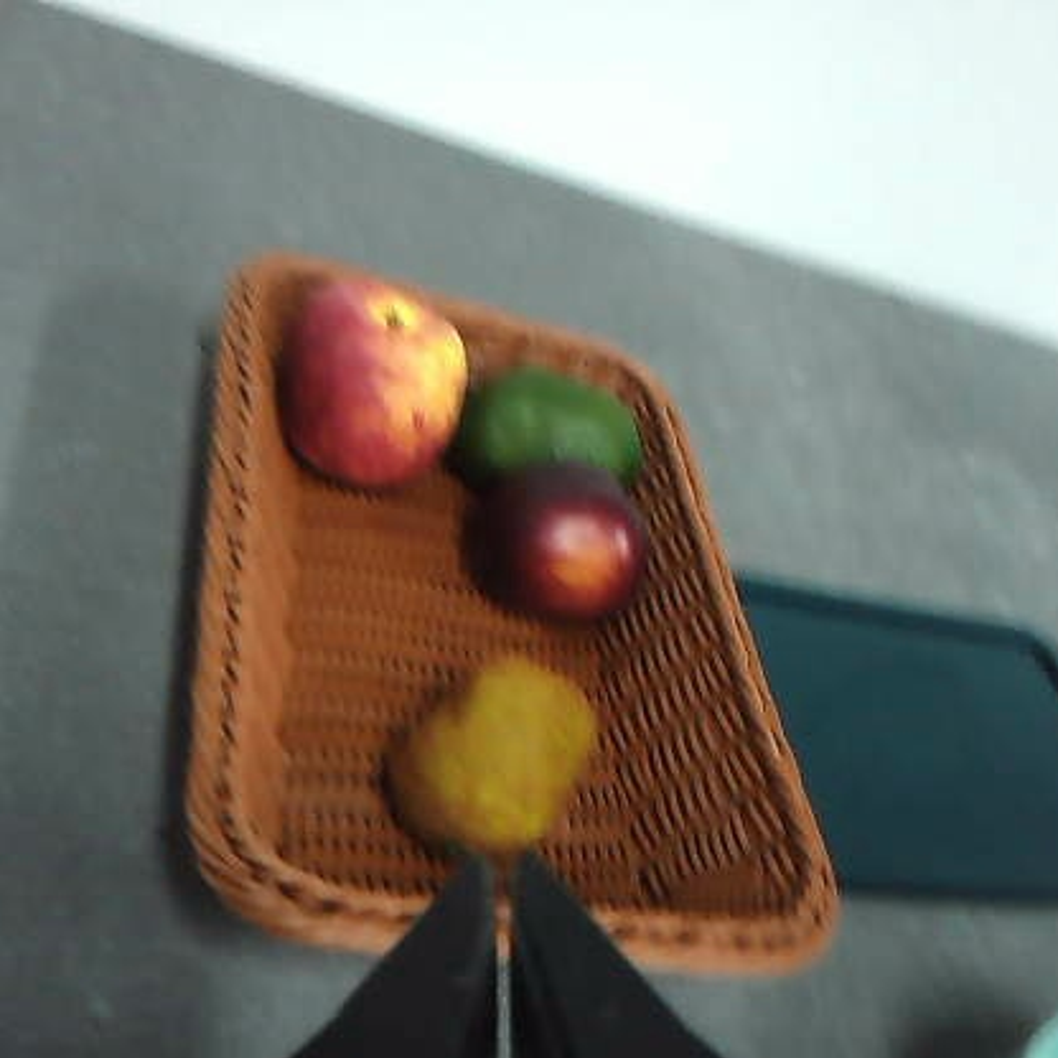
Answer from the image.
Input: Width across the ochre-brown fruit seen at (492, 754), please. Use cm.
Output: I'd estimate 6.6 cm.
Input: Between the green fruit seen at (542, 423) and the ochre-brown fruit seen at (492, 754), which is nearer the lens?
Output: The ochre-brown fruit, I think.
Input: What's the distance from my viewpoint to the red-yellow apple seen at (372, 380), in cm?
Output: Roughly 41.4 cm from the viewpoint.
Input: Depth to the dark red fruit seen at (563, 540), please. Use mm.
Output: It's roughly 416 mm from the lens.
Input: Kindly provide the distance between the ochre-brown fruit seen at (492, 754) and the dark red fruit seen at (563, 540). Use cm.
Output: It comes to 10.4 cm.
